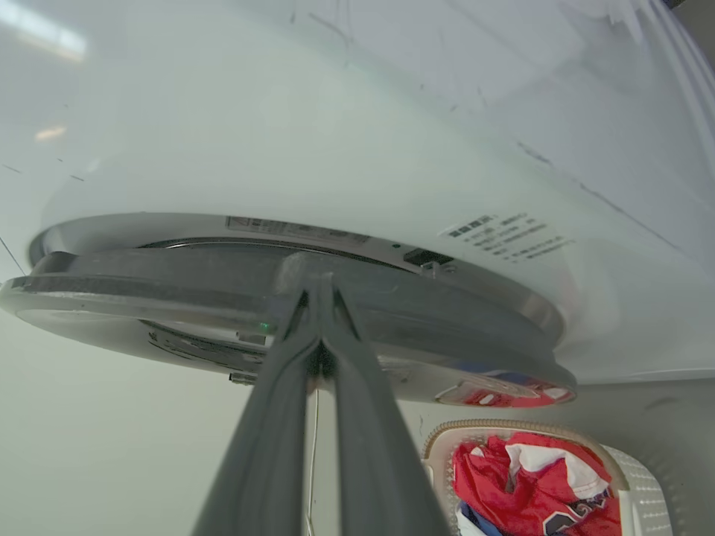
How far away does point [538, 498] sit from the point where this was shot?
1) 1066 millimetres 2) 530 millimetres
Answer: 2) 530 millimetres
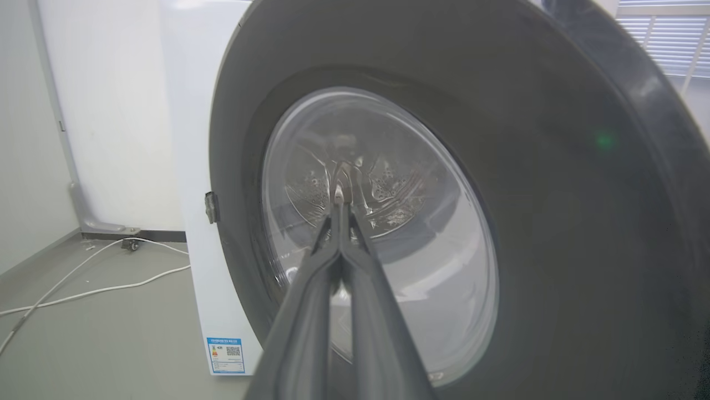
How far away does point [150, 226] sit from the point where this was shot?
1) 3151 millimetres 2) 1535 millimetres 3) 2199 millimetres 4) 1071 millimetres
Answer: 4) 1071 millimetres
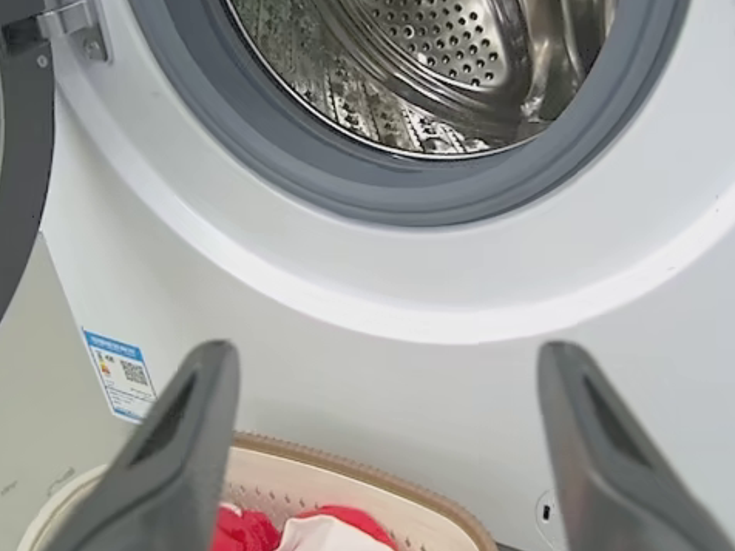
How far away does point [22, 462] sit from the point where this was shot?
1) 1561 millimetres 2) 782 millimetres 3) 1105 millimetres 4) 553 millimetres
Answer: 2) 782 millimetres
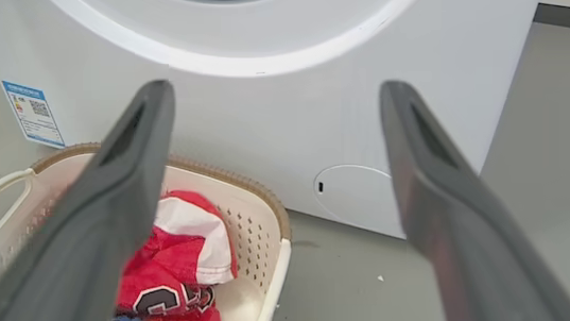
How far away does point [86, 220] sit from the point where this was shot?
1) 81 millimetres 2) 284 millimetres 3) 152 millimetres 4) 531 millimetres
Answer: 1) 81 millimetres
